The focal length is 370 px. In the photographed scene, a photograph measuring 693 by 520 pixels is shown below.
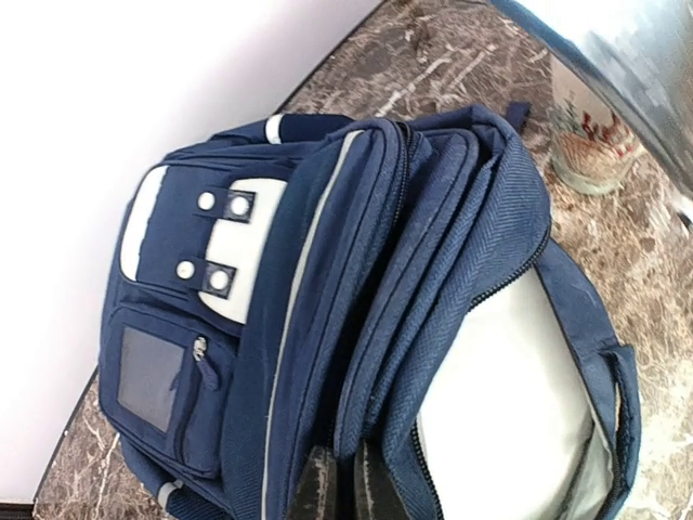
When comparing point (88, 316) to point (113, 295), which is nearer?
point (113, 295)

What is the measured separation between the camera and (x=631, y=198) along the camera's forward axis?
26.4 cm

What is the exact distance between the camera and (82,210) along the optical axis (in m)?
0.362

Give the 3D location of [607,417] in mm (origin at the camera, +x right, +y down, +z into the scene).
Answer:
(163, 94, 168)

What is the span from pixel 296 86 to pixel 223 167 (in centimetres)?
28.7

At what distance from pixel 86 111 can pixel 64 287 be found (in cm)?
21.5

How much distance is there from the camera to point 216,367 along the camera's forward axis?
0.253 metres

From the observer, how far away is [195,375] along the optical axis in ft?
0.843

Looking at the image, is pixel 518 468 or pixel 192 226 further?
pixel 192 226

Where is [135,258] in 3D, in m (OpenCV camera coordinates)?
(-0.181, -0.003, 0.302)

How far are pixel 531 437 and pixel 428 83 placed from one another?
387 mm

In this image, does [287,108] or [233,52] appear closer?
[233,52]

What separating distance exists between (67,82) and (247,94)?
242 millimetres

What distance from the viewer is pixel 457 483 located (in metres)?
0.198

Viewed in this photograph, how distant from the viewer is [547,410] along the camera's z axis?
0.647ft

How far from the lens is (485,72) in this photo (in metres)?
0.382

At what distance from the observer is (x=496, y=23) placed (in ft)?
1.342
